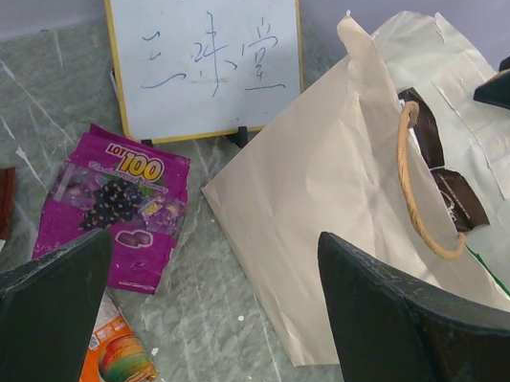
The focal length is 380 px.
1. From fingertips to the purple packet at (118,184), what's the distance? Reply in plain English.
Distance from the fingertips to the purple packet at (118,184): 12 inches.
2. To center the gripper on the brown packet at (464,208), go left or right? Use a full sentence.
Horizontally, the brown packet at (464,208) is offset from the gripper to the right.
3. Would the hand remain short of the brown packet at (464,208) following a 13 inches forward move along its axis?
No.
